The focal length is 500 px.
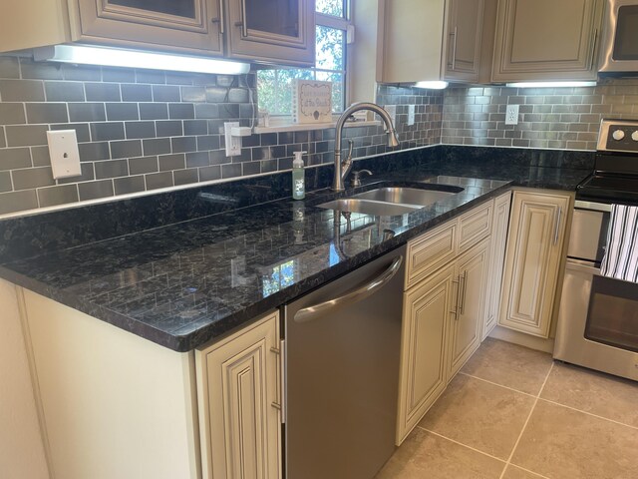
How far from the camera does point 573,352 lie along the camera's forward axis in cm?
247

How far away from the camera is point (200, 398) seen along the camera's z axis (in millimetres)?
932

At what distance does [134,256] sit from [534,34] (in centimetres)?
236

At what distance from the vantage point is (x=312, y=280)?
3.75ft

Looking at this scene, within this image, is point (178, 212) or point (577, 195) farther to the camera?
point (577, 195)

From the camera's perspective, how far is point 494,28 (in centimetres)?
270

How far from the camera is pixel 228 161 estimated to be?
1.76 m

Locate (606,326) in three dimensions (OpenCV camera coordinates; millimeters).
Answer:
(1360, 412, 2352)

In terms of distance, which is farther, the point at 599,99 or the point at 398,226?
the point at 599,99

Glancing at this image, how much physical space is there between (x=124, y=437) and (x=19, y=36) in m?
0.89

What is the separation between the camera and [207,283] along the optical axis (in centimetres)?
109

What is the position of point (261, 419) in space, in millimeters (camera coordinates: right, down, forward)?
(-126, 395, 1093)

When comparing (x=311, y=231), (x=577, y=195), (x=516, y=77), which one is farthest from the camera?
(x=516, y=77)

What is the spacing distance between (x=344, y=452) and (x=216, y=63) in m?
1.23

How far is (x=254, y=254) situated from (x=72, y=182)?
53 cm

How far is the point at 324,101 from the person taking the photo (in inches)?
85.3

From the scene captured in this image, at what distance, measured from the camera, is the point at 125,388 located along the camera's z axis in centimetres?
104

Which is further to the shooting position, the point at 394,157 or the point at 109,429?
the point at 394,157

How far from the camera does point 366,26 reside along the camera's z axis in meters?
2.49

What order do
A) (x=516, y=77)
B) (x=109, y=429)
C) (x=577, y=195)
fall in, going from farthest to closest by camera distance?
(x=516, y=77) → (x=577, y=195) → (x=109, y=429)

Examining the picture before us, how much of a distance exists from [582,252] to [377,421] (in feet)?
4.46

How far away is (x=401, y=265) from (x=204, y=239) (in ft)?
2.01

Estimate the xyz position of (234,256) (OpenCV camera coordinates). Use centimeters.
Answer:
(-22, 4, 128)
